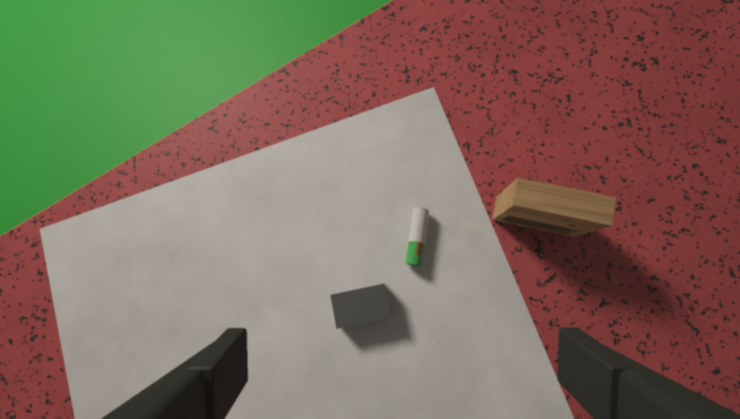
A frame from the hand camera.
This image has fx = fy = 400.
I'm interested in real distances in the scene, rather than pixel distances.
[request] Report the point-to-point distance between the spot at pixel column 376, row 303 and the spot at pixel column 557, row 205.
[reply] 6.3 in
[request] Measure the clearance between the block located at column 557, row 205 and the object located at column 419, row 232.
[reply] 2.2 in
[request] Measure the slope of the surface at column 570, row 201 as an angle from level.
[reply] 0 deg
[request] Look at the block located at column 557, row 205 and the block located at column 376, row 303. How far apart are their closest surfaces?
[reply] 4.4 in
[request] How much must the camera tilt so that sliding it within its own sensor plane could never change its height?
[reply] 11 deg
